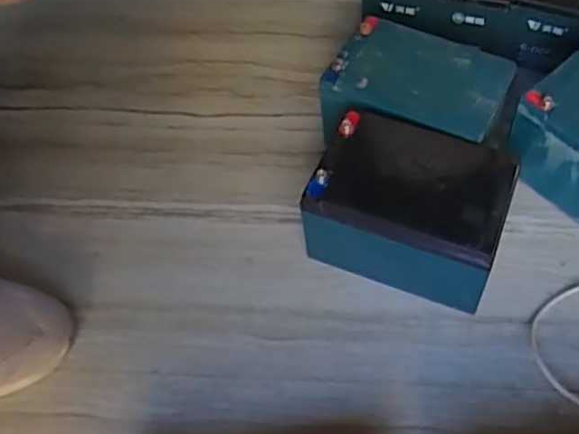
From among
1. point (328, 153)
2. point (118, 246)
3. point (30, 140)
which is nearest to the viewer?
point (328, 153)

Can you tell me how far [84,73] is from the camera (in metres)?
0.69

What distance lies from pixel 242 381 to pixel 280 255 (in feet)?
0.36

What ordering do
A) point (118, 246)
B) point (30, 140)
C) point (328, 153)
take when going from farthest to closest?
point (30, 140) → point (118, 246) → point (328, 153)

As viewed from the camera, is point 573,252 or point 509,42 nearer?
point 573,252

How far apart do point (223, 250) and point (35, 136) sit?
23.5 cm

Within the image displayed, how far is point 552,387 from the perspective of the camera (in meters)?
0.48

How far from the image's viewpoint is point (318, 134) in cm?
61.8

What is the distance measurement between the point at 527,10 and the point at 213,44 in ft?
1.09

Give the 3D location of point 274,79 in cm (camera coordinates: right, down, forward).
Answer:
(-1.5, -14.4, 66.1)

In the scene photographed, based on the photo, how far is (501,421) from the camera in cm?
47.2

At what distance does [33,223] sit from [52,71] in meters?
0.19

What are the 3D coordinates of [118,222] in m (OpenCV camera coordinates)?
(-0.151, 0.004, 0.590)

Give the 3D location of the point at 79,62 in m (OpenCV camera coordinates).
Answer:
(-0.224, -0.166, 0.697)

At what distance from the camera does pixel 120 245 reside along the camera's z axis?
57.7 cm

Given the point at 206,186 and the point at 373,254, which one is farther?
the point at 206,186

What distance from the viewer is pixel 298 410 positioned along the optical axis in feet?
1.60

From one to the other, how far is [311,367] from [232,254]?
0.400ft

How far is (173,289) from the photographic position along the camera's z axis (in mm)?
552

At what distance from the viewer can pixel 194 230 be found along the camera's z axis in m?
0.58

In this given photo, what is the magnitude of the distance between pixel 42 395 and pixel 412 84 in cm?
37.5

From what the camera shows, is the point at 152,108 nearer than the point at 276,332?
No

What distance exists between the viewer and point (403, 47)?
1.770 ft
